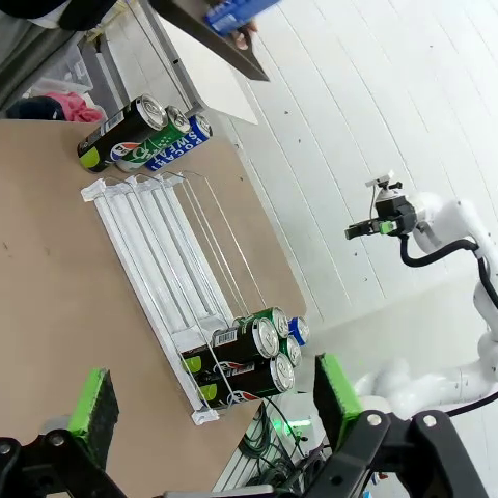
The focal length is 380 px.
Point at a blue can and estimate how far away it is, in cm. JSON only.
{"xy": [201, 130], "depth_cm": 60.6}
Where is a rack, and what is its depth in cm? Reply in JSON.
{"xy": [156, 218], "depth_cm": 61.7}
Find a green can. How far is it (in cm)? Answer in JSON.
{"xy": [275, 315], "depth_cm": 54.5}
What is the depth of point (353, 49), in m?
1.753
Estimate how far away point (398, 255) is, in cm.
192.0
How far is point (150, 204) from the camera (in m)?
0.617
